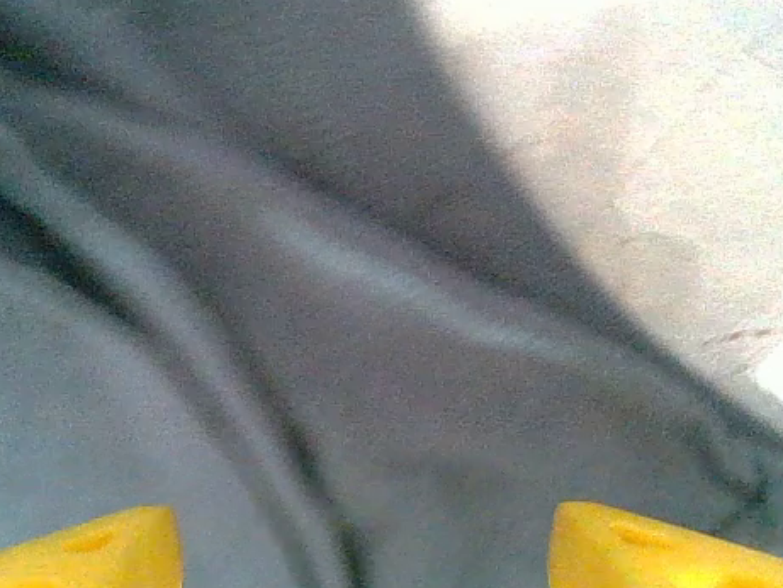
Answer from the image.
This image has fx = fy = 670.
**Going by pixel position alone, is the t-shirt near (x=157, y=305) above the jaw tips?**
Yes.

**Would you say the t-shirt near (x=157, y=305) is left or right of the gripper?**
Going by the photo, left.

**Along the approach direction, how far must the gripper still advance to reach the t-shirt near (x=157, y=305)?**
Close to 4.9 cm.

